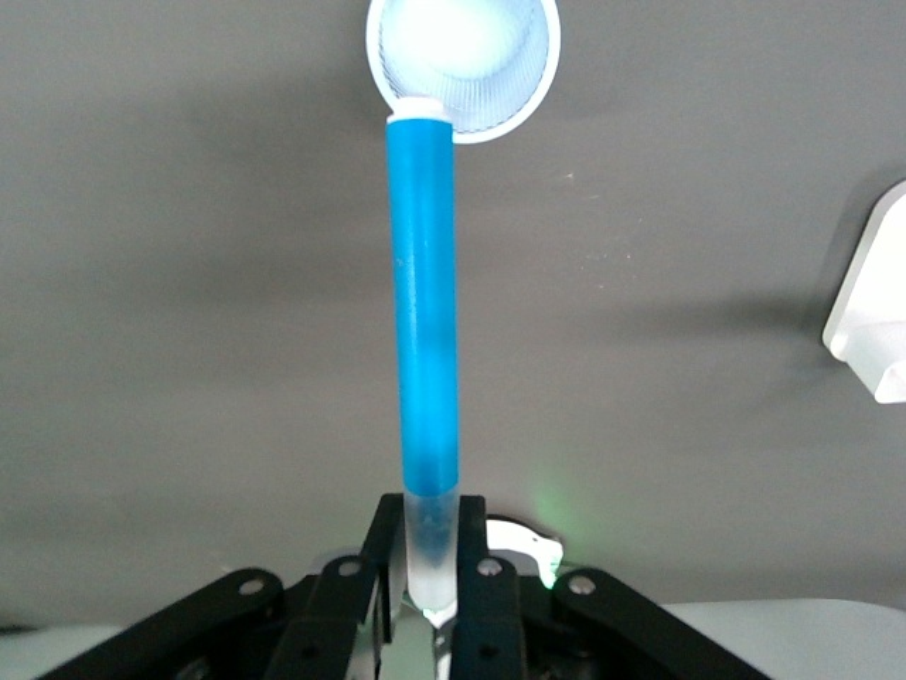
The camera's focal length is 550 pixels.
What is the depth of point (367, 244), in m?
0.433
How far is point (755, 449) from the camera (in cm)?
58.6
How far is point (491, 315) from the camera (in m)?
0.476
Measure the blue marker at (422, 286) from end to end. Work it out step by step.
Physical span ~ 13.2 cm
Edges: (418, 98), (431, 609)
Span in pixels = sqrt((431 - 418)**2 + (609 - 98)**2) = 511 px
